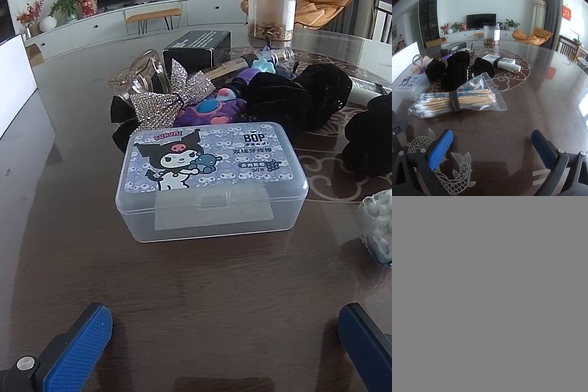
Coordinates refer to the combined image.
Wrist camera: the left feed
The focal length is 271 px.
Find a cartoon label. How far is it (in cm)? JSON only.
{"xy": [211, 180], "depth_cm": 10.8}
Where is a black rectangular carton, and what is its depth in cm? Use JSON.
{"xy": [197, 46], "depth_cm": 24.2}
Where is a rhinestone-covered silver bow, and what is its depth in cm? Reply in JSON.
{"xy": [172, 99], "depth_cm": 16.1}
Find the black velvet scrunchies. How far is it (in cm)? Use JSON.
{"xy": [321, 93], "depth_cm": 16.4}
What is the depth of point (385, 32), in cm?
161.9
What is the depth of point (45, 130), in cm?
20.1
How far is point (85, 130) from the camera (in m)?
0.194
